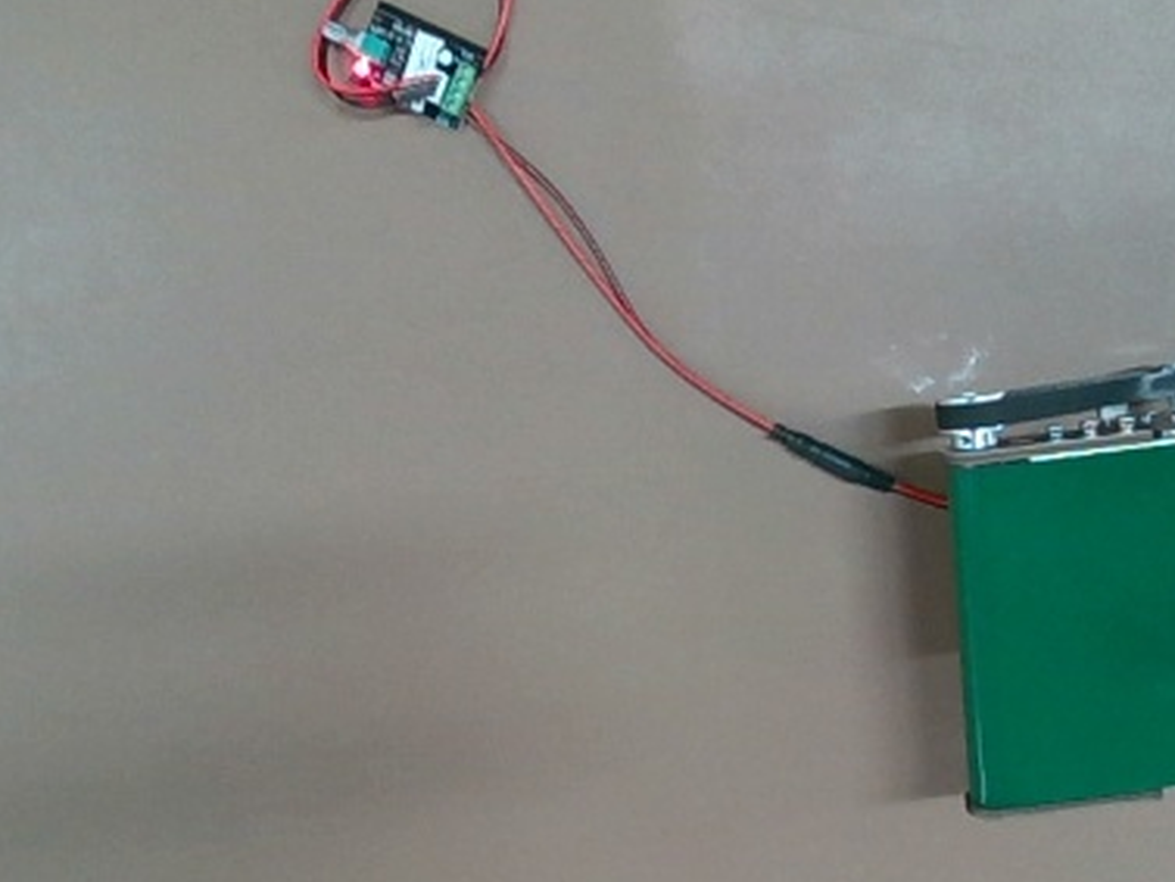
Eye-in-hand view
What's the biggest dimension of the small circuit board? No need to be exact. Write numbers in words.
five centimetres
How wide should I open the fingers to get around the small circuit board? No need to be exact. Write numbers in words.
three centimetres
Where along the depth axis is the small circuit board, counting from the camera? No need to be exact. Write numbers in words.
fifty centimetres
